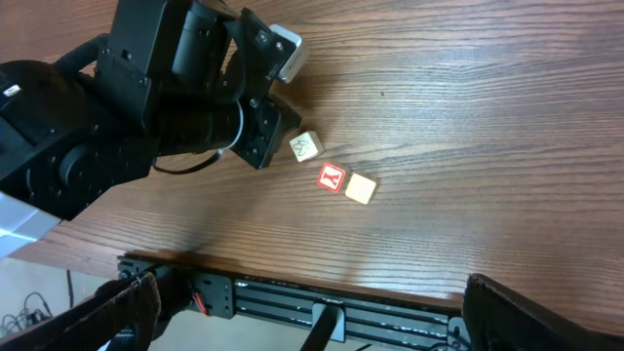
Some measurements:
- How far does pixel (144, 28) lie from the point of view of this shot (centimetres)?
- 19 cm
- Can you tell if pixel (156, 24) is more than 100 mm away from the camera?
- yes
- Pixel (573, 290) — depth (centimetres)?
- 35 cm
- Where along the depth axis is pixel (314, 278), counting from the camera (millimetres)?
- 458 mm
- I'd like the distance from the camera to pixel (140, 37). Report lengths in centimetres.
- 19 cm
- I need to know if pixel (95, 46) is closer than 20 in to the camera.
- yes
